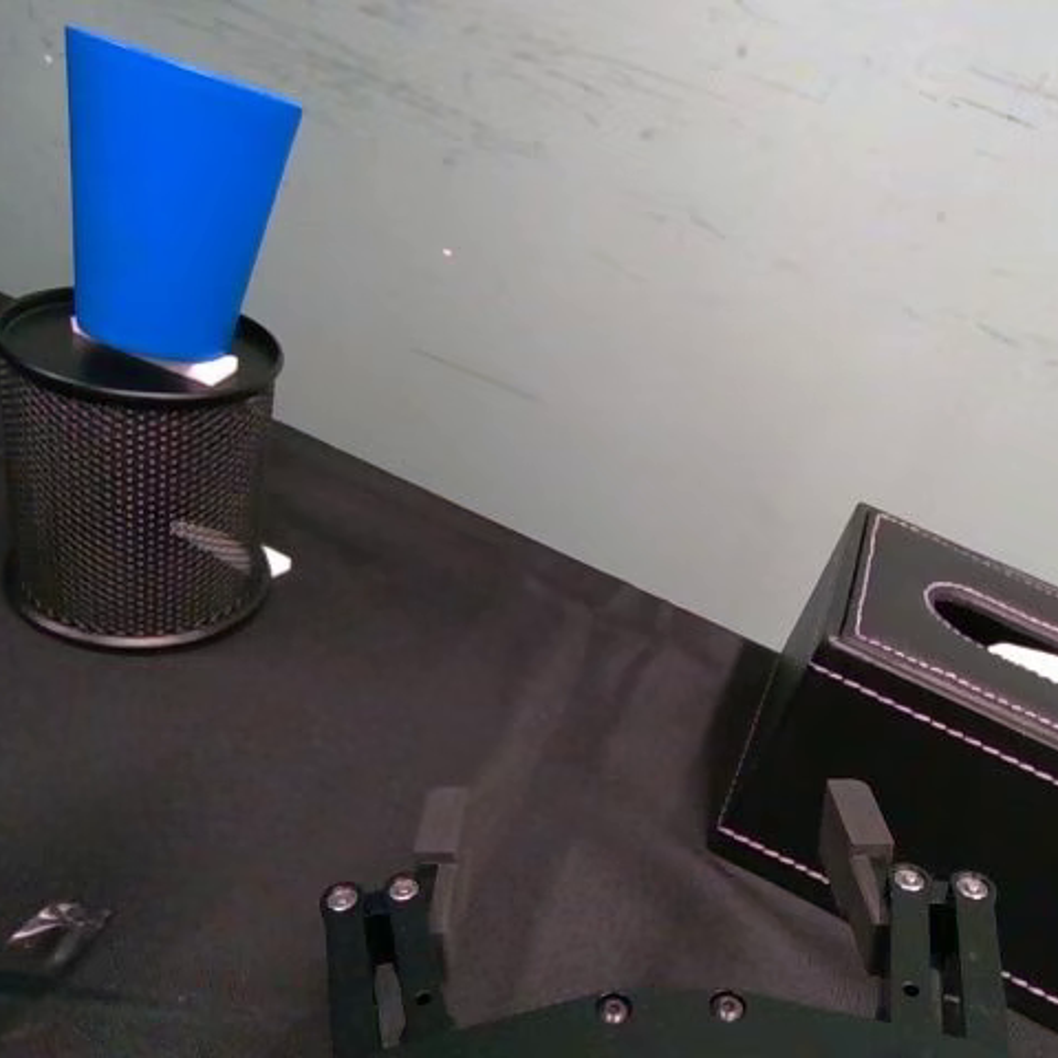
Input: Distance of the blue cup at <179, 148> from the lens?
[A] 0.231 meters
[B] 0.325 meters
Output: [A] 0.231 meters
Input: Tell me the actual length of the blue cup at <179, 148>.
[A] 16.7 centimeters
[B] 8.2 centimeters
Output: [B] 8.2 centimeters
